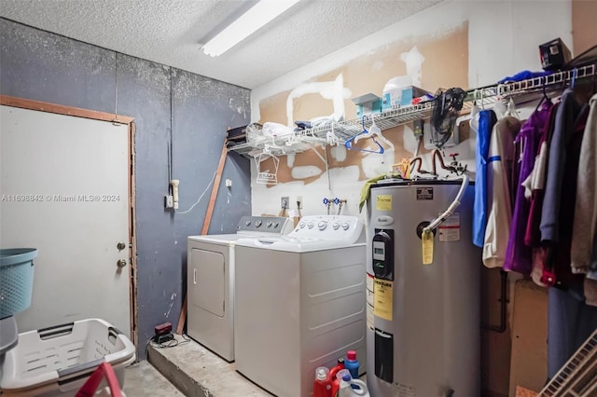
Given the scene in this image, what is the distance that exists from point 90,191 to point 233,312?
1.51 metres

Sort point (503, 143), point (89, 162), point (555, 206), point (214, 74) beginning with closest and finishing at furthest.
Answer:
point (555, 206) → point (503, 143) → point (89, 162) → point (214, 74)

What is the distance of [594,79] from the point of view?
1.42 meters

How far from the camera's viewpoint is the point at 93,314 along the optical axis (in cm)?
255

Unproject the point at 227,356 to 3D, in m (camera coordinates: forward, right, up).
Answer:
(2.47, -0.55, -1.22)

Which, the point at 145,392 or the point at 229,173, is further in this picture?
the point at 229,173

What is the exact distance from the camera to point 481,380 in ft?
6.30

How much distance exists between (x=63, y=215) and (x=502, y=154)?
293cm

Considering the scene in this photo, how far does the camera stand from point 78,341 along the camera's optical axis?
2.04 meters

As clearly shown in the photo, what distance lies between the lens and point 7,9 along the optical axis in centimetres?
215

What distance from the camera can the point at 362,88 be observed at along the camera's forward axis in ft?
8.58

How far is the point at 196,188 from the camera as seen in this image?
3203 mm

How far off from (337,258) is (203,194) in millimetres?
1739

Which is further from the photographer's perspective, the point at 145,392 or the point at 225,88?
the point at 225,88

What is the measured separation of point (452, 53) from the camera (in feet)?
6.83

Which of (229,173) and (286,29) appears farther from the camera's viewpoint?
(229,173)

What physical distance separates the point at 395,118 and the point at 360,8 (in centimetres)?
80

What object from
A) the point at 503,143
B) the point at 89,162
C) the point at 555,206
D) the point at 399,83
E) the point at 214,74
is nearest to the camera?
the point at 555,206

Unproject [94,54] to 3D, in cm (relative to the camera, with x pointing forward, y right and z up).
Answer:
(264, -168, 119)

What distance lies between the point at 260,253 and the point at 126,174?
1.49 meters

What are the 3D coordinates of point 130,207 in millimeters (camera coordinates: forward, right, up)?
(2768, -1459, -77)

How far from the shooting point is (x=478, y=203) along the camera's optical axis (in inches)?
61.6

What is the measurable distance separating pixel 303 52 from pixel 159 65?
4.48ft
